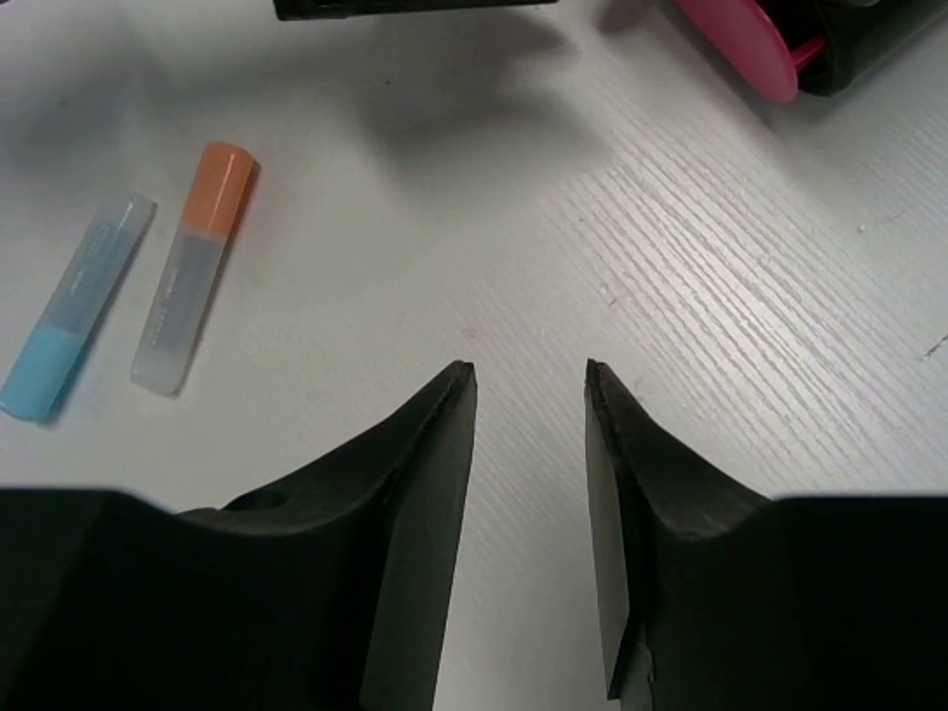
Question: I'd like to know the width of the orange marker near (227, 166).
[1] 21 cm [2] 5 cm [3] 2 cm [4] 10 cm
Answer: [3]

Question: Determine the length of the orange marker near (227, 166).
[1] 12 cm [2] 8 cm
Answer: [1]

